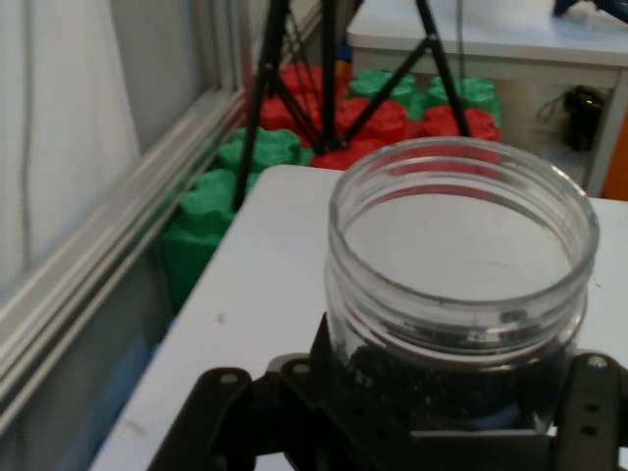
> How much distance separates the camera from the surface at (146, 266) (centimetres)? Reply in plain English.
From the viewpoint of this photo, the surface at (146, 266) is 95.8 cm away.
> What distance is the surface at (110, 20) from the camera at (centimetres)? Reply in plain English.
Along the camera's viewing axis, the surface at (110, 20) is 75.9 cm out.
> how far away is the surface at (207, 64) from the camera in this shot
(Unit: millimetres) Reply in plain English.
The range from the camera to the surface at (207, 64) is 1041 mm.
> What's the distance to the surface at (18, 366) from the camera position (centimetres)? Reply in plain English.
From the lens, the surface at (18, 366) is about 53.6 cm away.
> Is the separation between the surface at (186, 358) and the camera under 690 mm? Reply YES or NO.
YES.
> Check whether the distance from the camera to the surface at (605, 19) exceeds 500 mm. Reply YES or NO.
YES.
